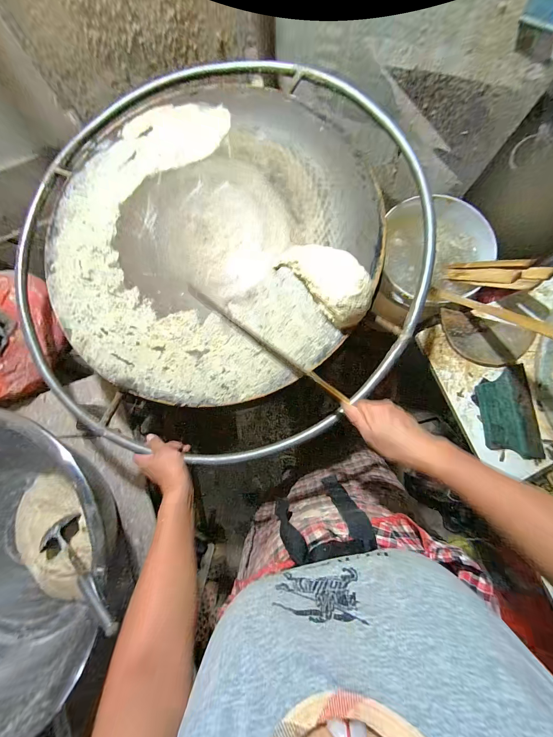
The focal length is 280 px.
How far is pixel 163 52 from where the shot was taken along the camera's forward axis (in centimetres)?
65.6

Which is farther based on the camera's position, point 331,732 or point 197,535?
point 197,535

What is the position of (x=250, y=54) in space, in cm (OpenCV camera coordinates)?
(-6.0, -71.2, 63.3)

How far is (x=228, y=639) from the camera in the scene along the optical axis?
0.215 meters

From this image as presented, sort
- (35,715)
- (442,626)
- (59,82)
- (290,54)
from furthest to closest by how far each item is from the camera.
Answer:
1. (290,54)
2. (59,82)
3. (35,715)
4. (442,626)

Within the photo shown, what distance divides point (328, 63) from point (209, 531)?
1.591 m

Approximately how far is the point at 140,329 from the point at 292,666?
19.17 inches

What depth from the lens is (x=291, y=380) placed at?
472 mm

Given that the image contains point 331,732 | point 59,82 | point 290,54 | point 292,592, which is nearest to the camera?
point 331,732

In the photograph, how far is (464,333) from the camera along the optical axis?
64.3 cm

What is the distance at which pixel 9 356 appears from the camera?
66.0 cm

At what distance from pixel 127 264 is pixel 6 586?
84.0 cm

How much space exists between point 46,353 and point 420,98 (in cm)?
107.4

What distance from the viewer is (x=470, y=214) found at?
709 mm

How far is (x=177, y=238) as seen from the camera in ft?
1.704

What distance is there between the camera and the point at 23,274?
0.578 metres

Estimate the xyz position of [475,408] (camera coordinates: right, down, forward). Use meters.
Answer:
(0.436, 0.088, 0.621)

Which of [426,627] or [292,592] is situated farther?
[292,592]

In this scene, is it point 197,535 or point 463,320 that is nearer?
point 463,320

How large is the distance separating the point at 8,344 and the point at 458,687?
0.929 metres

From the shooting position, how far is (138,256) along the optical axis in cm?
52.1

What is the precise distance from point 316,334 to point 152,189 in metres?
0.430

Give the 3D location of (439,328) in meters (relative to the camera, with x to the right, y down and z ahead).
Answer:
(0.373, -0.093, 0.647)
